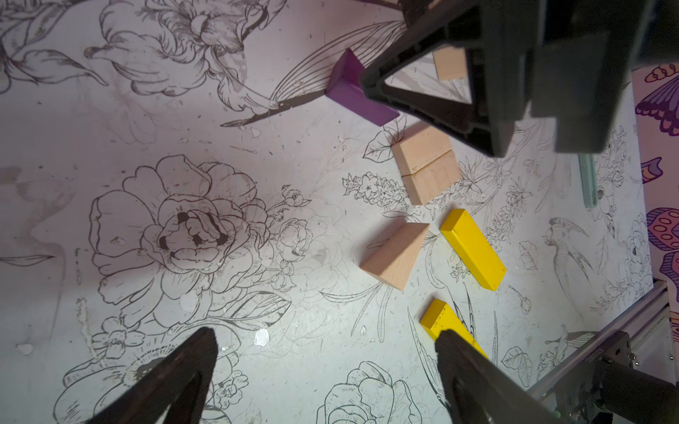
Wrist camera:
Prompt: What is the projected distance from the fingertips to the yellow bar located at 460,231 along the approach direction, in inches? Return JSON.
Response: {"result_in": 5.6}

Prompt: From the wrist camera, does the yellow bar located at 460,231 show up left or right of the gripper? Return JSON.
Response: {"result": "right"}

